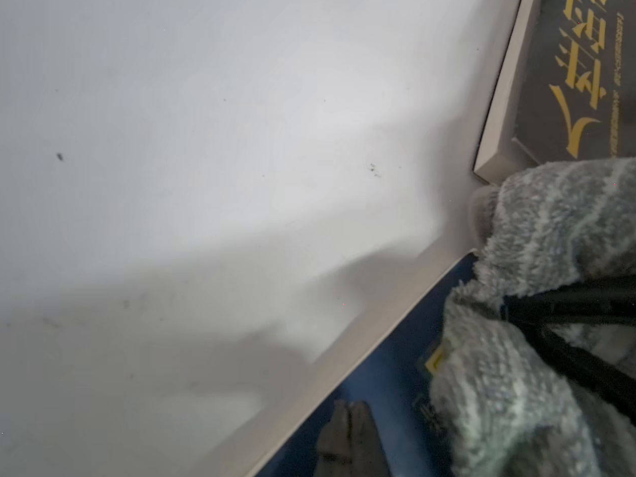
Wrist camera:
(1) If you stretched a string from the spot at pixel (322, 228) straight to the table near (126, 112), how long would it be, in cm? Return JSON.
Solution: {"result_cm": 7.3}
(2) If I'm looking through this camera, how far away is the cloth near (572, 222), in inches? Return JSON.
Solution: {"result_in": 3.6}
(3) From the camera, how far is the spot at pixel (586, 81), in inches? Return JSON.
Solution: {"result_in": 5.8}
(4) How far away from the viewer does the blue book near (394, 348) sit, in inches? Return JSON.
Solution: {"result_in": 4.4}
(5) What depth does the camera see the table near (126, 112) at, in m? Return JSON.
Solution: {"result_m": 0.115}
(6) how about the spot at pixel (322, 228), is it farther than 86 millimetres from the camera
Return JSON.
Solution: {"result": true}
